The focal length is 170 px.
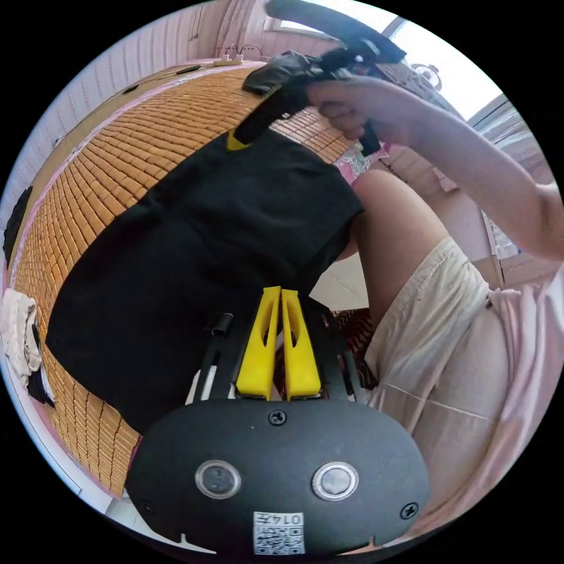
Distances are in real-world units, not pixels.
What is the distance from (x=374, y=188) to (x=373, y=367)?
35.0 centimetres

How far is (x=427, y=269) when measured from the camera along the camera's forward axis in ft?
0.589

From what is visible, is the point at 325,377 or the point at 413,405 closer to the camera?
the point at 325,377

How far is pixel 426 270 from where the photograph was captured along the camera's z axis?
180 mm

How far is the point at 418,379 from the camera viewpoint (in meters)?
0.143

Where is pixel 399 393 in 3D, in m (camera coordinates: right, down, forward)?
(0.149, 0.136, 0.156)

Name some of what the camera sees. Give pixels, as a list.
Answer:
- black long pants (194, 247)

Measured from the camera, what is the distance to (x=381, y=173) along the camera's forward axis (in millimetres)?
282

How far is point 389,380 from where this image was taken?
0.601ft

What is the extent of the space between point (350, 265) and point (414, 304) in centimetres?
75.8

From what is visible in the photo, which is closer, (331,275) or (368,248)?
(368,248)

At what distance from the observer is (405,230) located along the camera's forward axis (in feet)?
0.709

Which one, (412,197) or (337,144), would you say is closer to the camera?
(412,197)

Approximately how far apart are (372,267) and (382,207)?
115 millimetres

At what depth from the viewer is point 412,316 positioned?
0.620 feet

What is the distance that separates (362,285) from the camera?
90.4cm

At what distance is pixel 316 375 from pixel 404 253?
9.42 inches

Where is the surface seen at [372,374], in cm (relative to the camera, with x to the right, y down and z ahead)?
(16.2, 15.9, 25.6)
